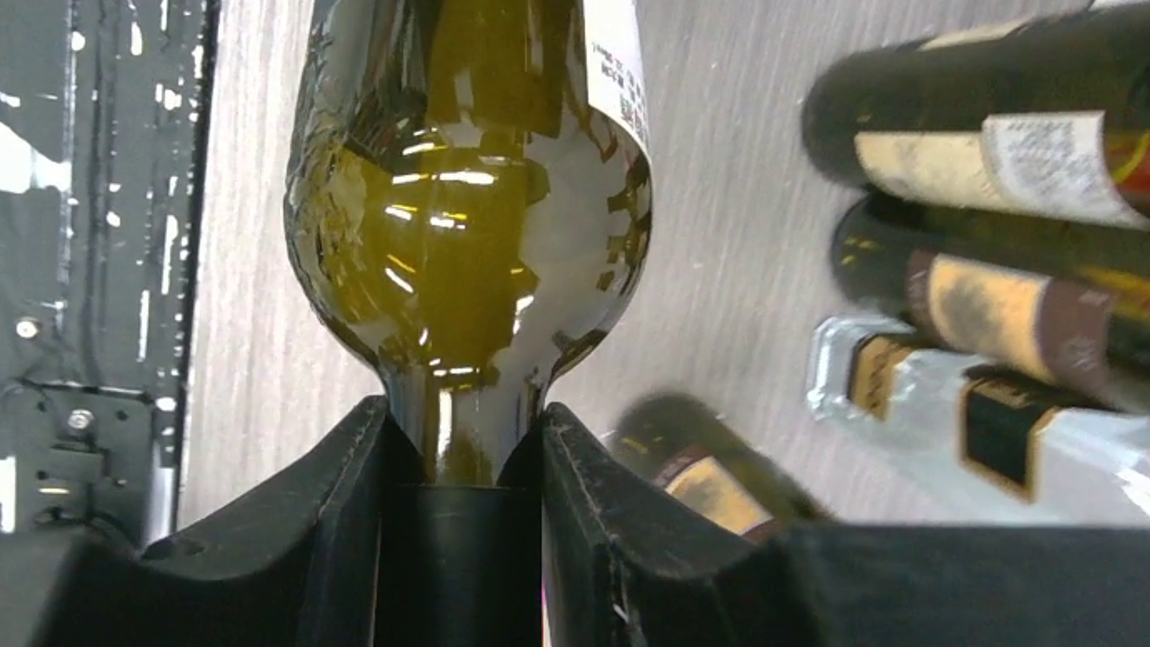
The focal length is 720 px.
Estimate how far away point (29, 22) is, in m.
0.34
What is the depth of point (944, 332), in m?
0.33
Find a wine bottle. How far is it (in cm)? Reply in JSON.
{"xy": [1027, 459], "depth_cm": 27.5}
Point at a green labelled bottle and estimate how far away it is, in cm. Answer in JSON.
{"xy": [467, 202], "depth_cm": 12.1}
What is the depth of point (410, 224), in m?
0.12
